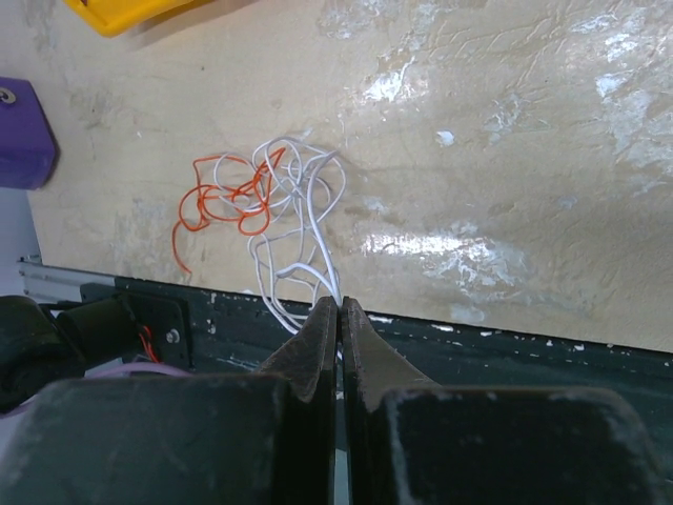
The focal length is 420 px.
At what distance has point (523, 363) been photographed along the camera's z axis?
0.228 meters

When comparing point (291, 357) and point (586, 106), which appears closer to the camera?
point (291, 357)

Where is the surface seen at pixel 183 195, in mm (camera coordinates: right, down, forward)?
(-143, -56, 364)

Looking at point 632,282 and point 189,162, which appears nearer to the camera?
point 632,282

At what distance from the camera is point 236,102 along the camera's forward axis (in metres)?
0.307

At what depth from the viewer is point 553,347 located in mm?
218

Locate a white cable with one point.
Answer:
[311, 226]

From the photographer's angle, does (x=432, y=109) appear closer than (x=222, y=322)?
Yes

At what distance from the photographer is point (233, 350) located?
36.6 centimetres

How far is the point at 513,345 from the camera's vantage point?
9.01 inches

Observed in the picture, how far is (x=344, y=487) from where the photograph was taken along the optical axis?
113mm

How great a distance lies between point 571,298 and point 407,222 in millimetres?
98

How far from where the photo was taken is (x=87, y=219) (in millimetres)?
471

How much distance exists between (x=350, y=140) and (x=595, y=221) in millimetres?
145

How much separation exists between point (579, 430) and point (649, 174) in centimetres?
19.8

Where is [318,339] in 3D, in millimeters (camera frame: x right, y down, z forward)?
(-7, 20, 102)

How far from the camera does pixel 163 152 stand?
0.368m

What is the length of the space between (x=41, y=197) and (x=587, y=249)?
1.999 ft
